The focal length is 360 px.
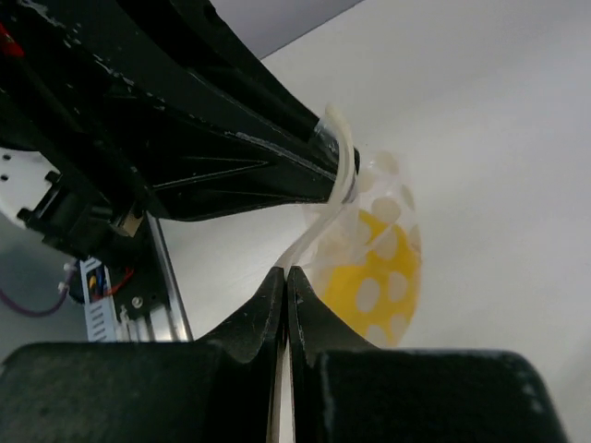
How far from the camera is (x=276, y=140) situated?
12.7 cm

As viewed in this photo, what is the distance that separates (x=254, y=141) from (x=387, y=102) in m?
0.413

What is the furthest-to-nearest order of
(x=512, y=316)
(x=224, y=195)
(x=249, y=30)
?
1. (x=249, y=30)
2. (x=512, y=316)
3. (x=224, y=195)

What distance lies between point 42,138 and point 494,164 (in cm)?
42.6

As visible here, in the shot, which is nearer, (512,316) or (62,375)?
(62,375)

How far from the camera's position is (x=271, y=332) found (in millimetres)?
82

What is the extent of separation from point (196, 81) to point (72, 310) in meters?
0.489

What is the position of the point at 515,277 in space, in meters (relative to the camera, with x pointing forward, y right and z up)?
(0.349, 0.215, -0.051)

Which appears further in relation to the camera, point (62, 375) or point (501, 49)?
point (501, 49)

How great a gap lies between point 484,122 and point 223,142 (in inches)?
16.07

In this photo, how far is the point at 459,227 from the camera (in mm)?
387

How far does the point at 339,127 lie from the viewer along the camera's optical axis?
0.143 m

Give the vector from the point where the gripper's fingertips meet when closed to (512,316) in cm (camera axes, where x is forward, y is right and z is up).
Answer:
(18.6, 20.7, -6.6)

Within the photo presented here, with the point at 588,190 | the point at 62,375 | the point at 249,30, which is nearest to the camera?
the point at 62,375

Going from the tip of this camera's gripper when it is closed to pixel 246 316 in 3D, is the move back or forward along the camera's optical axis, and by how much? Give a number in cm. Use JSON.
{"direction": "back", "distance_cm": 5.6}

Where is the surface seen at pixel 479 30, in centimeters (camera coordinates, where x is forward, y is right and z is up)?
(50.1, 25.8, 27.2)

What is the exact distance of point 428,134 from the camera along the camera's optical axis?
451mm

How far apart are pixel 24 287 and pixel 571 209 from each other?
0.710 metres

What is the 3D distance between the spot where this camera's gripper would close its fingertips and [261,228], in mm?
313

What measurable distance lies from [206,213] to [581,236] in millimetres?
371

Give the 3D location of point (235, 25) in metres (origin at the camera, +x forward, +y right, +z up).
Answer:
(0.629, -0.104, 0.350)

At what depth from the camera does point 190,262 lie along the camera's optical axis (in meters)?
0.468

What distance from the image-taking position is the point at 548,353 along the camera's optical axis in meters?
0.314

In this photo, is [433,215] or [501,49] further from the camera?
[501,49]

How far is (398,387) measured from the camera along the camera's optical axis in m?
0.032

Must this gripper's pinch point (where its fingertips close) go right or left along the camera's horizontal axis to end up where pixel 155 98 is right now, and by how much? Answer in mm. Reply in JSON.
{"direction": "left", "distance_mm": 37}

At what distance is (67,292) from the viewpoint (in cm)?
49.9
